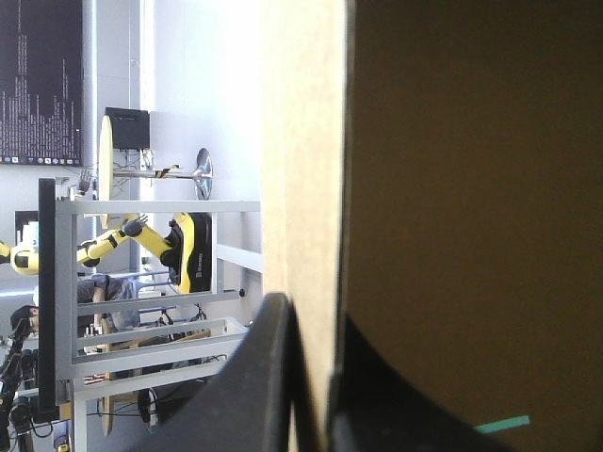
> Between point <224, 370> and point <40, 95>, how far is it (feet)?
17.4
> Estimate the real-world distance between point <300, 391> and point <57, 155>. Give it in feet.
17.0
> Tell me which of point <301, 318> and point <128, 123> sits nearer to the lens.
point <301, 318>
